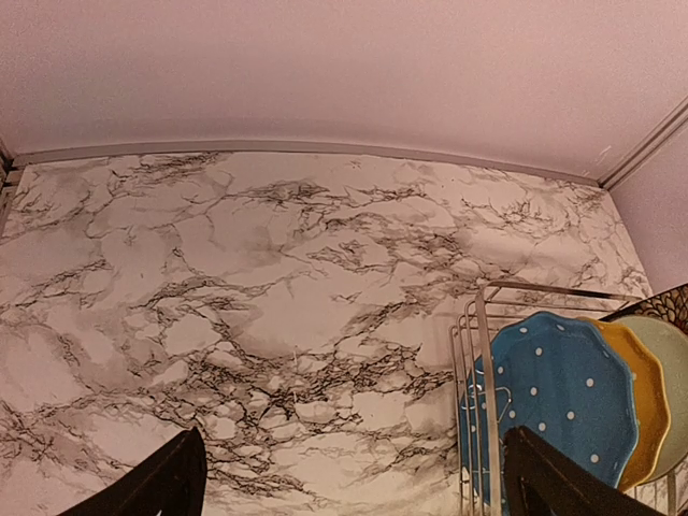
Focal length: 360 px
(1) Picture the camera frozen in place: which way must the blue plate at (564, 386) move to reach the horizontal centre of the image?
Solution: Left.
(2) The blue plate at (564, 386) doesn't move. Which direction in the frame, up or down, does the rack at (519, 296) have to travel to reach it?
Solution: Down.
(3) How should the gripper move sideways to get away from the rack at (519, 296): to the left or to the right?
Solution: Left.
(4) With the rack at (519, 296) as the destination, does the blue plate at (564, 386) travel closer to the camera or farther from the camera?
Solution: Farther.
